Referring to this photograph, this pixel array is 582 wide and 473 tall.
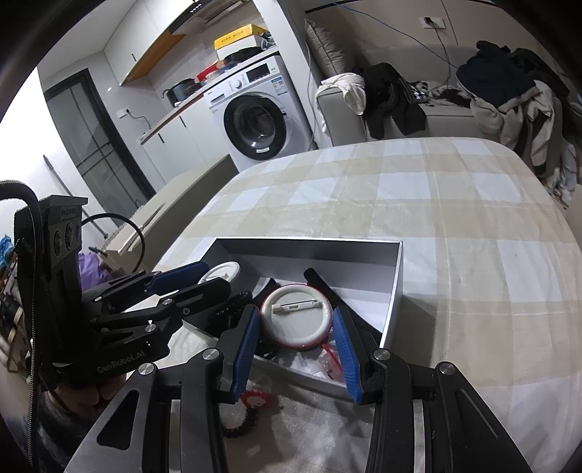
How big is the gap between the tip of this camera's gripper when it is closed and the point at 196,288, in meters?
0.073

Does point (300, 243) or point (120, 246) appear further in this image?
point (120, 246)

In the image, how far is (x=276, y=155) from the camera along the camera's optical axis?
1.309m

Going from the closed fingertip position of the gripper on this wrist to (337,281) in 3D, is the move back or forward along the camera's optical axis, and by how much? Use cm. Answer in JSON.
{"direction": "forward", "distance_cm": 6.9}

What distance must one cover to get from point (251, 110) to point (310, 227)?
1.322 metres

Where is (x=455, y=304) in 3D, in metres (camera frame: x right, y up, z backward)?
(0.131, -0.043, -0.149)

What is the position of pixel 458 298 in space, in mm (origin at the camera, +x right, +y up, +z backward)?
(136, -38, -150)

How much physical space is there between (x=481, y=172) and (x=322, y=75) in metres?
1.199

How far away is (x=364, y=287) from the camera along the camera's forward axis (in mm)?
189

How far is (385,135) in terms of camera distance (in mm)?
855

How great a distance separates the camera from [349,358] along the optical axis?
7.9 cm

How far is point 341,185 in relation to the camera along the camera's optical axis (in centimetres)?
34.1

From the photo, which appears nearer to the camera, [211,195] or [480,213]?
[480,213]

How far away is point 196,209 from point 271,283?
42.8 cm

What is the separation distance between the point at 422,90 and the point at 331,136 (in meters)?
0.603

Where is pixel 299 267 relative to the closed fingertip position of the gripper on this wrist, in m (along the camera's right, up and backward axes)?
(0.001, 0.023, -0.077)

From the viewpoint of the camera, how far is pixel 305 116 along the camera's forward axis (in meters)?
1.164

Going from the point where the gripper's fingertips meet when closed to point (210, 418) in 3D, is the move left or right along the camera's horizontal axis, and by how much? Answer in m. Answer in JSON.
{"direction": "left", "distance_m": 0.025}

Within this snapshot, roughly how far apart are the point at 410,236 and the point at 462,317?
4.18 inches

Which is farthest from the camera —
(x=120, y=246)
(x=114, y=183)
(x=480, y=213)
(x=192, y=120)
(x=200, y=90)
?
(x=114, y=183)

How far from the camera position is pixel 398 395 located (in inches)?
2.11

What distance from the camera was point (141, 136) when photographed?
5.619 feet

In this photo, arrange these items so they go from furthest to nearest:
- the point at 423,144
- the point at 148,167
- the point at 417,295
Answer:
1. the point at 148,167
2. the point at 423,144
3. the point at 417,295

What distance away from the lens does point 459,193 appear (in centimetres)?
23.0

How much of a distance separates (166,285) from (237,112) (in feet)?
4.649

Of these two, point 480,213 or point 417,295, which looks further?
point 480,213

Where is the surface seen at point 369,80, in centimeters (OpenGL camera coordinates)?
(37.1, 88.4, -85.4)
